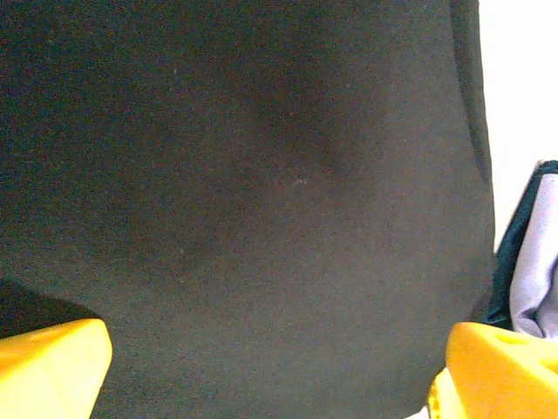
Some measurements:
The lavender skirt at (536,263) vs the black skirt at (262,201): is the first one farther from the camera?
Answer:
yes
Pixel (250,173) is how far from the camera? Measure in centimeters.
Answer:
approximately 11.6 cm
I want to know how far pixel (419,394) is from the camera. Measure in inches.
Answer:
approximately 12.6 in
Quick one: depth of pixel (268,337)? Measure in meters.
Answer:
approximately 0.149 m
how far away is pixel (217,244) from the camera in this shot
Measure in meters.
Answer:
approximately 0.115 m
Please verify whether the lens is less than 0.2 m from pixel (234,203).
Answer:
yes
